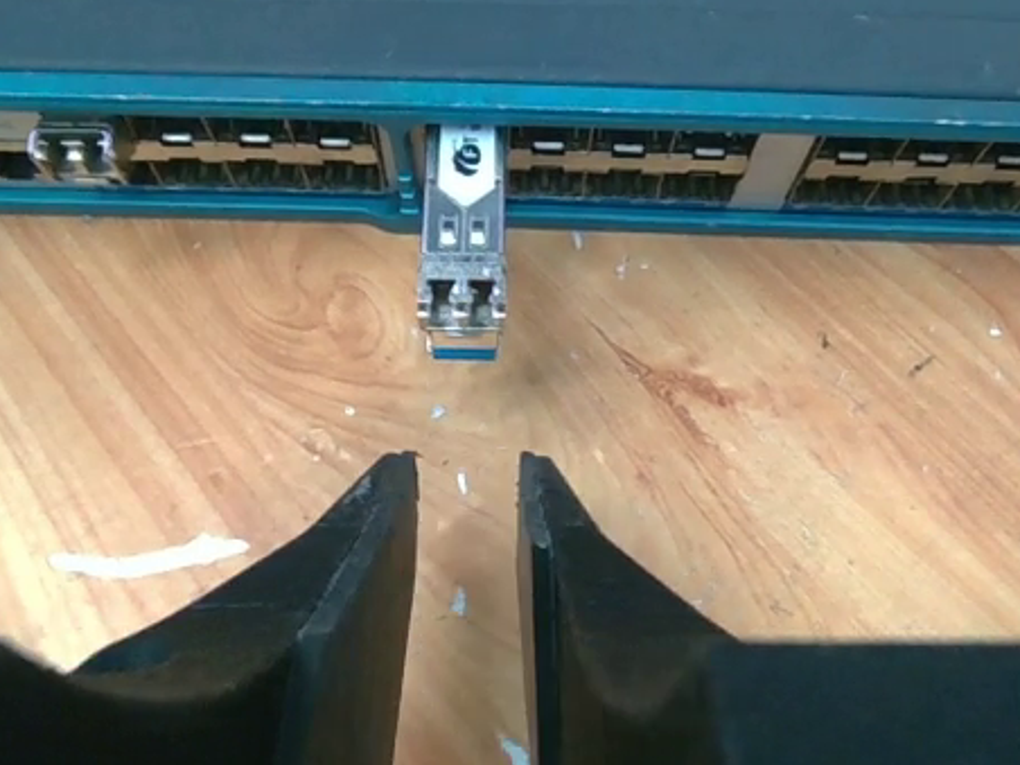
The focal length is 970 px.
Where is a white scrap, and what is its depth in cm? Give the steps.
Pixel: (152, 563)
Opposite edges: (58, 571), (246, 545)
Size in pixels = sqrt((246 - 58)^2 + (571 - 545)^2) = 190 px
Physical size ≈ 3.3 cm
Distance from the camera = focal length * physical size / size in pixels = 970 * 3.3 / 190 = 16.8 cm
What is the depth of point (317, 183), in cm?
18.5
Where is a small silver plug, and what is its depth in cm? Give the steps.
Pixel: (463, 258)
Opposite edges: (462, 125), (462, 359)
Size in pixels = 359 - 125 = 234 px
Physical size ≈ 3.9 cm
Distance from the camera = focal length * physical size / size in pixels = 970 * 3.9 / 234 = 16.2 cm
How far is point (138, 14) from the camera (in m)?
0.162
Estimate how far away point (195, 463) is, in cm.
17.6
